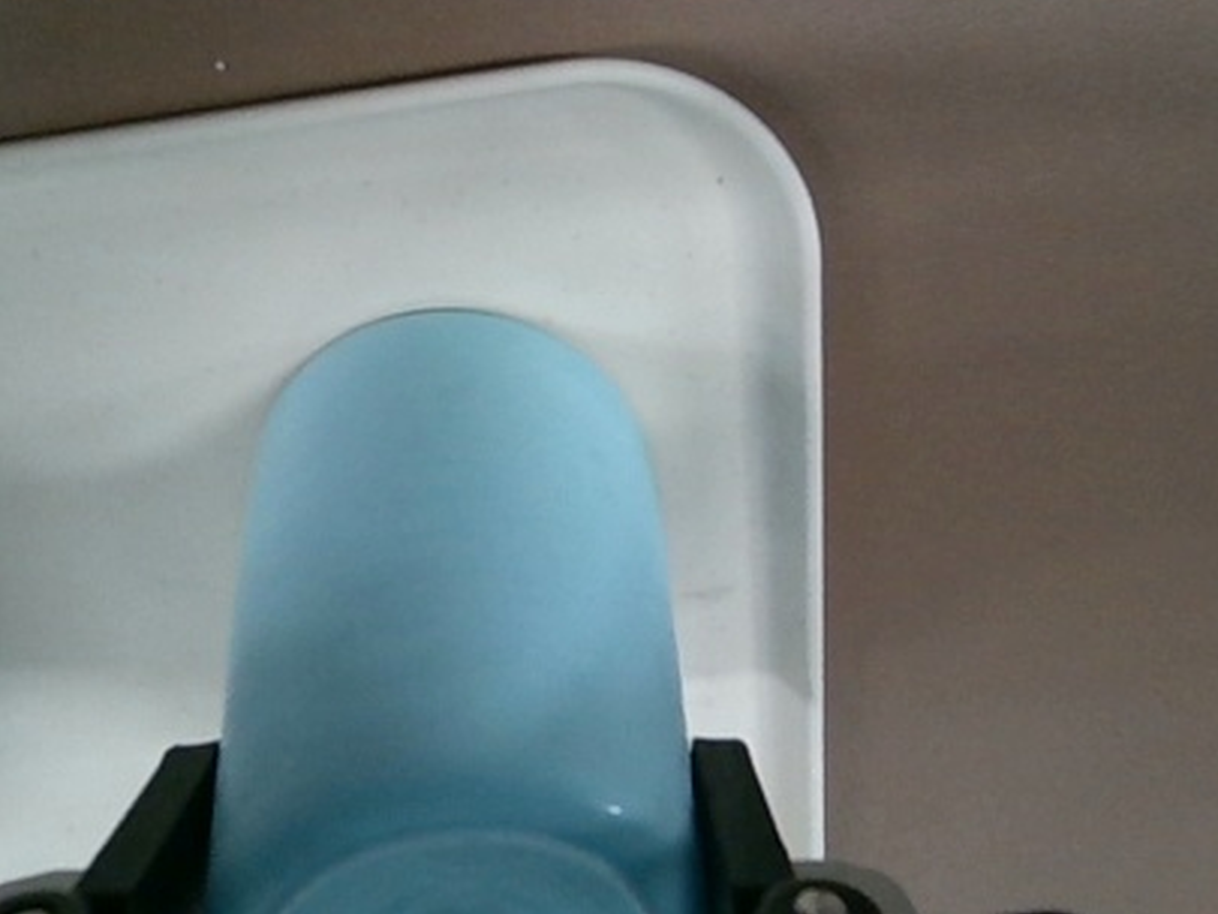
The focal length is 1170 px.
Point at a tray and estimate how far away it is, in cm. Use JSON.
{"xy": [163, 281], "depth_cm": 17.7}
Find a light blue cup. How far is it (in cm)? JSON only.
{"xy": [452, 687], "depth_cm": 13.0}
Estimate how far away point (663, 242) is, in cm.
18.1
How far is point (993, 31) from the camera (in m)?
0.174
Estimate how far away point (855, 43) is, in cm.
17.3
